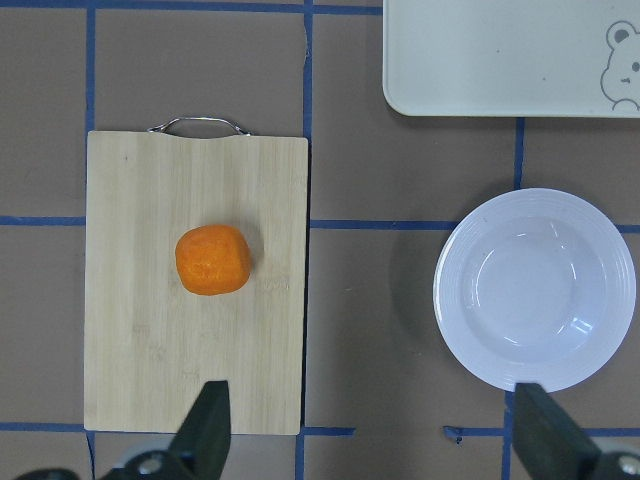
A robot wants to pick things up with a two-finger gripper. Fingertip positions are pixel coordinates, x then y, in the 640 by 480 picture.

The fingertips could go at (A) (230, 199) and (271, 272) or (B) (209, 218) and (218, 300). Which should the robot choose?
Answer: B

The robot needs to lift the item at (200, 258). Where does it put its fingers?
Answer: [[173, 263], [257, 255]]

